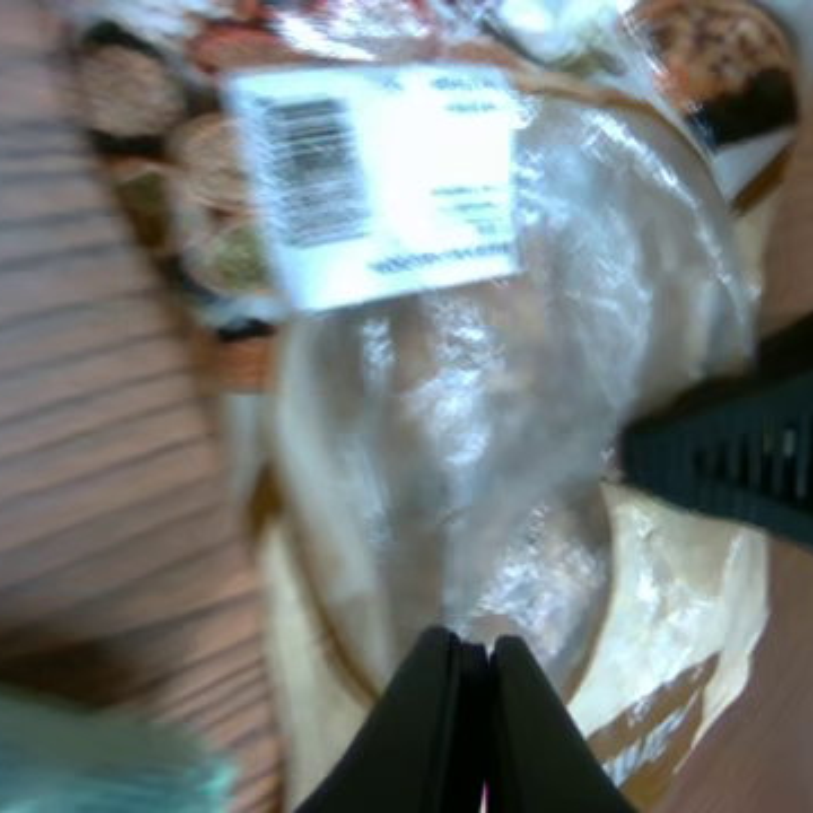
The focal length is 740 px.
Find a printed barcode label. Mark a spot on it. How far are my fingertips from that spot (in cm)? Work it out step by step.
Where the fingertips would meet: pixel (468, 668), depth ≈ 9.5 cm
Printed barcode label: pixel (373, 143), depth ≈ 13.1 cm
Ahead = object depth - fingertip depth = 13.1 - 9.5 = 3.6 cm
Right of the fingertips ≈ -1.7 cm
Down from the fingertips ≈ -8.1 cm
Distance = sqrt(ahead^2 + right^2 + down^2) = sqrt(3.6^2 + (-1.7)^2 + (-8.1)^2) = 9.0 cm
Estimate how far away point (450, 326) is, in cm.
14.7
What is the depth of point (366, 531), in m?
0.141
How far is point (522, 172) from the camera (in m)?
0.150
